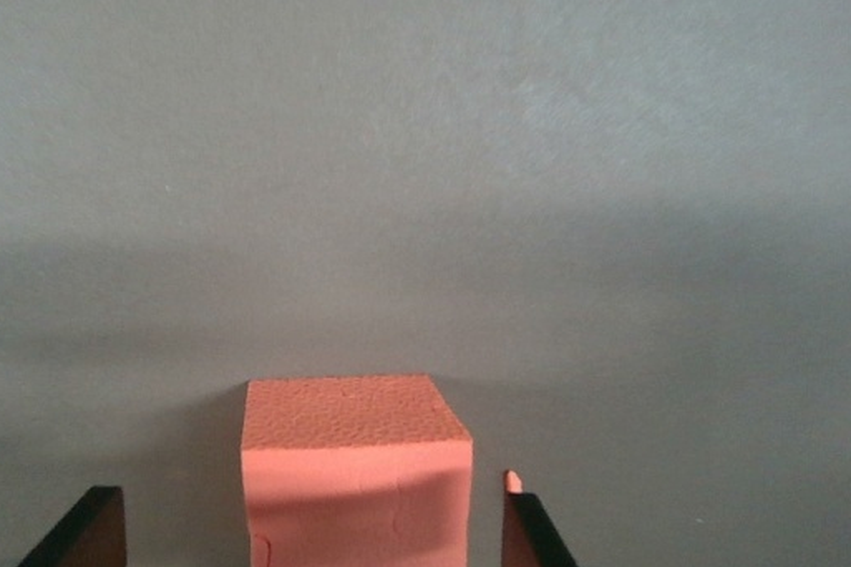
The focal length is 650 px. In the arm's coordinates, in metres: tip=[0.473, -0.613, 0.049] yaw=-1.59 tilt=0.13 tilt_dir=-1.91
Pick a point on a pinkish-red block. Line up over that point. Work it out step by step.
Pinkish-red block: pixel (355, 461)
Where the gripper would land: (314, 528)
Offset right in the picture ≈ 0.010 m
Offset up in the picture ≈ 0.019 m
Picture right, in the arm's axes = (cos(yaw), sin(yaw)) = (cos(-1.59), sin(-1.59)) = (-0.019, -1.000)
Picture up, in the arm's axes = (-sin(yaw), cos(yaw)) = (1.000, -0.019)
Move = offset right × picture right + offset up × picture up = 0.010 × (-0.019, -1.000) + 0.019 × (1.000, -0.019) = (0.019, -0.010) m
Goal = tip + move = (0.473, -0.613) + (0.019, -0.010) = (0.492, -0.623) m
Length of the move = √(0.019² + (-0.010)²) = 0.021 m
Already lined up (within 0.02 m)? 0.021 ≥ 0.02, so no
